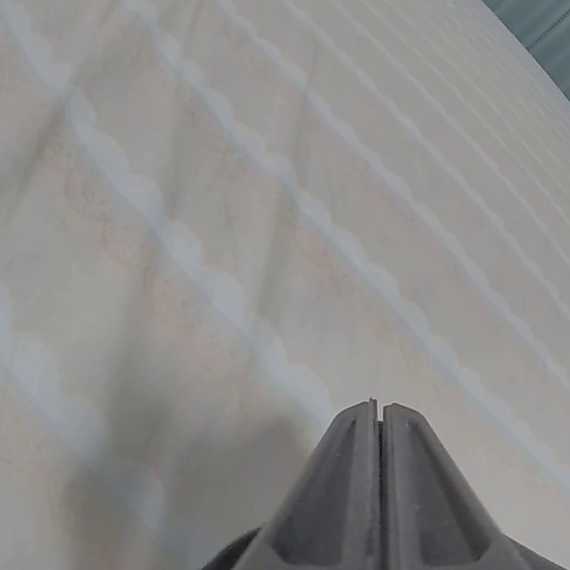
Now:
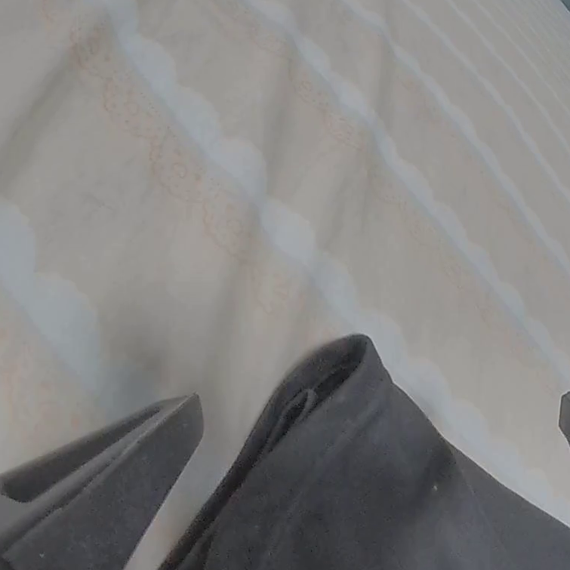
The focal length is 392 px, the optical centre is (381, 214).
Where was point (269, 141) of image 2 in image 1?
[115, 382]
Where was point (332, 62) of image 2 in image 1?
[209, 243]
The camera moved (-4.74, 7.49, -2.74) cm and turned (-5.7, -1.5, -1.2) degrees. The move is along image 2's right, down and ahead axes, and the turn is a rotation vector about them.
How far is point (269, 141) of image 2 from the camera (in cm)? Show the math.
Same point in image 1: (115, 382)
Lens distortion: too large to triangulate
Depth by eye: about 15.2 cm
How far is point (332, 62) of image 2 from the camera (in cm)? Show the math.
Same point in image 1: (209, 243)
Lens distortion: too large to triangulate
Depth by eye: about 19.8 cm
